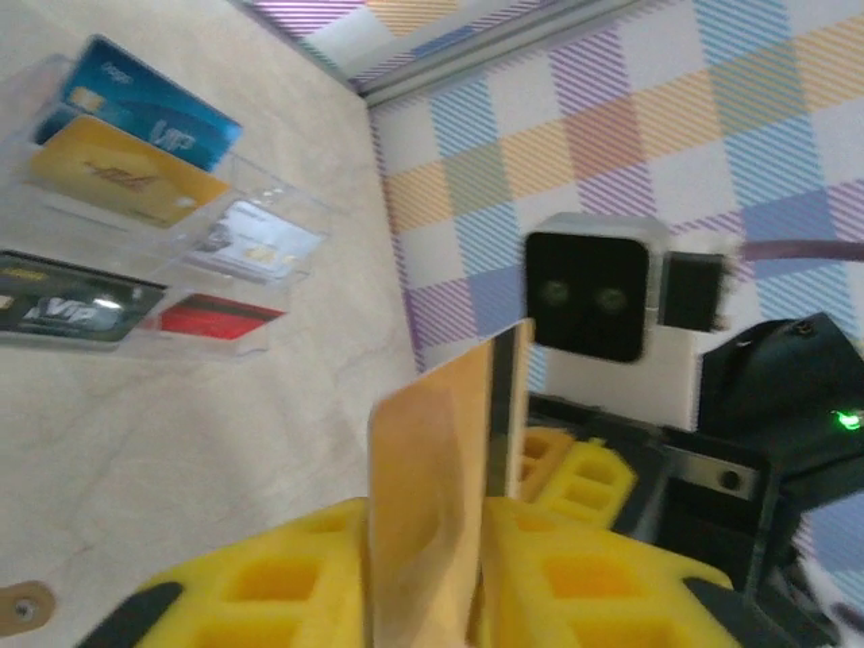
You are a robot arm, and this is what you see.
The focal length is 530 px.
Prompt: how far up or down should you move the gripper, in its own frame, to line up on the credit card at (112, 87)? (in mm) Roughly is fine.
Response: 65 mm up

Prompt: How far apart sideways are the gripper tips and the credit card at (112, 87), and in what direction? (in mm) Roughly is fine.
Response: 140 mm left

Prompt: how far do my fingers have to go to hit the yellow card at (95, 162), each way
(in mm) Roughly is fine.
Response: 155 mm left, 33 mm up and 188 mm forward

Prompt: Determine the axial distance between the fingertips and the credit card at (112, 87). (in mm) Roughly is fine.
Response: approximately 190 mm

